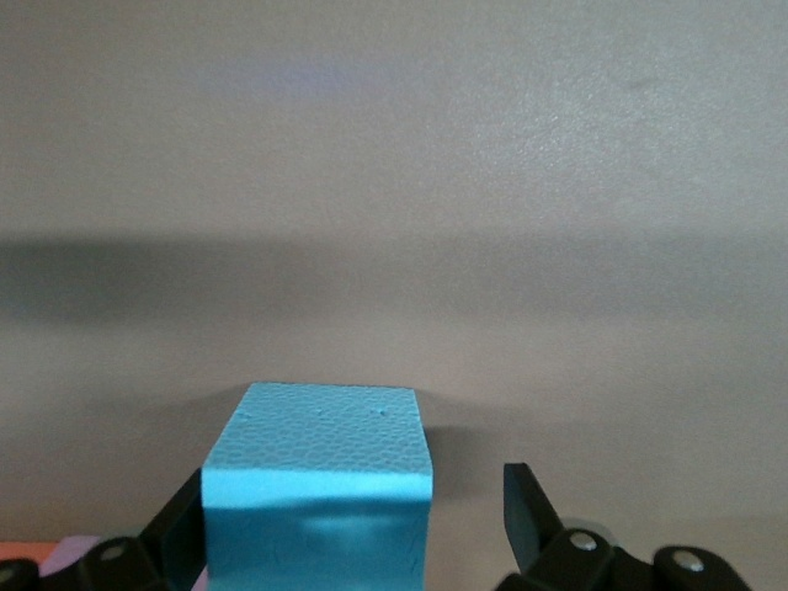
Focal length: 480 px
1. From the tips of the fingers, how far is it to the blue block, in inches? Answer in a sentence.
I estimate 1.9 inches.
